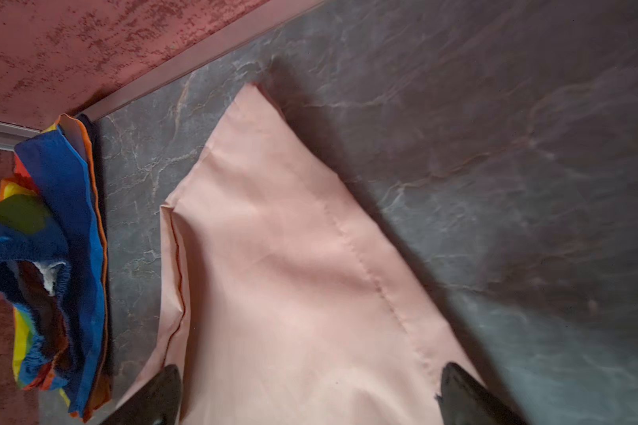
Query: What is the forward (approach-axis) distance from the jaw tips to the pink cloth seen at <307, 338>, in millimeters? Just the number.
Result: 45
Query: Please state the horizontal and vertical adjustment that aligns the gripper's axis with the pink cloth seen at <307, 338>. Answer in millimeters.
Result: 2 right, 29 down
